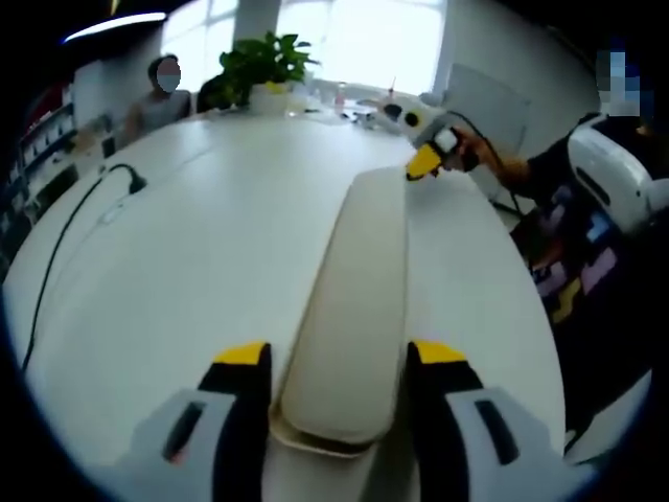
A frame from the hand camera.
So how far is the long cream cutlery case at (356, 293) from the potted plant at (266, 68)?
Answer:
87.5 cm.
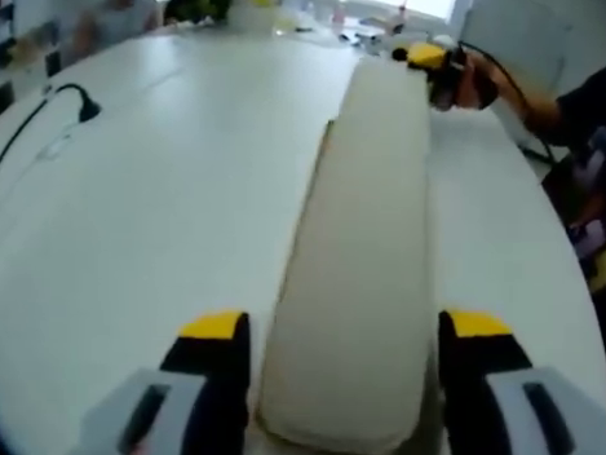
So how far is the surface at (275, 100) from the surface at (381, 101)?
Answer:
19.6 cm.
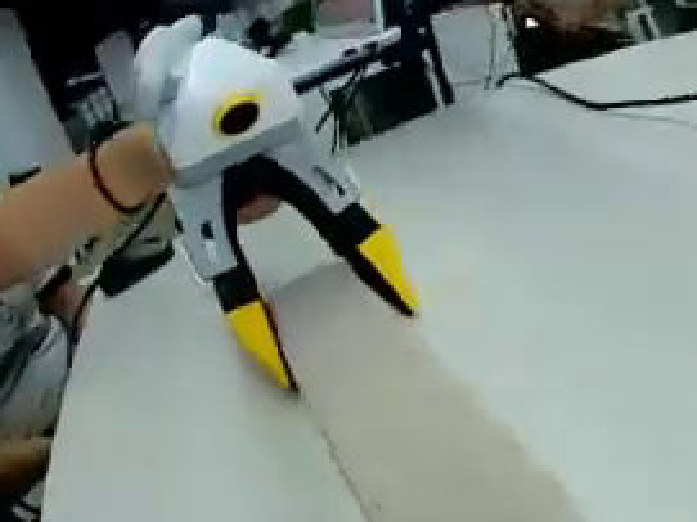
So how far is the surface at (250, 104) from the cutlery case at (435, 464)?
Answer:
19.8 cm.
